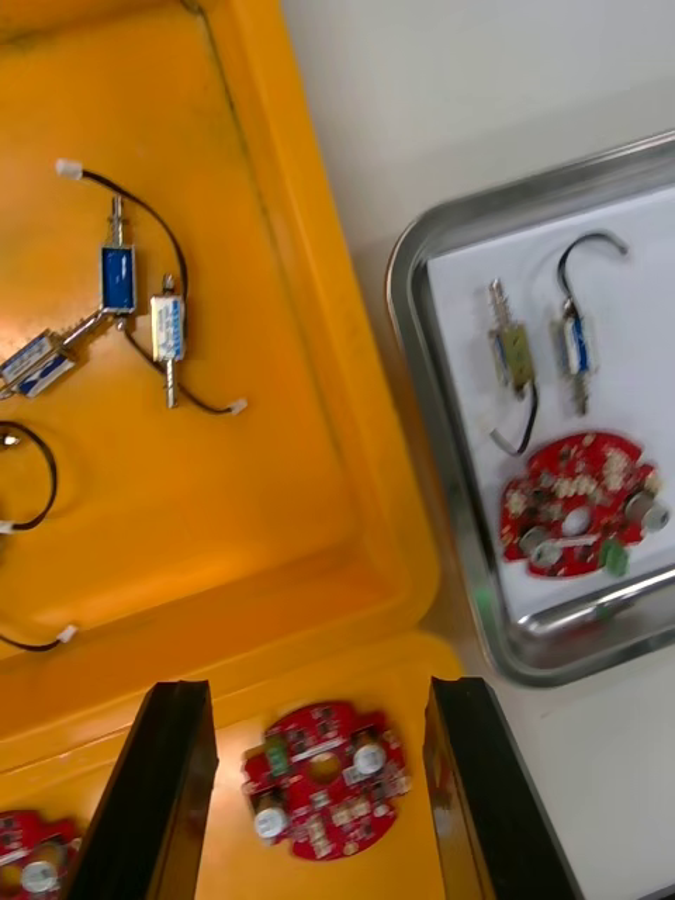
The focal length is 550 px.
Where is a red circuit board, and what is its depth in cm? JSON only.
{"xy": [324, 802], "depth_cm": 31.2}
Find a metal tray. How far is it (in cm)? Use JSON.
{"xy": [556, 644], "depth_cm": 31.2}
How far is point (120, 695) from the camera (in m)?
0.23
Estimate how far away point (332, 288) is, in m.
0.21
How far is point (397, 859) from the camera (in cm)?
33.8
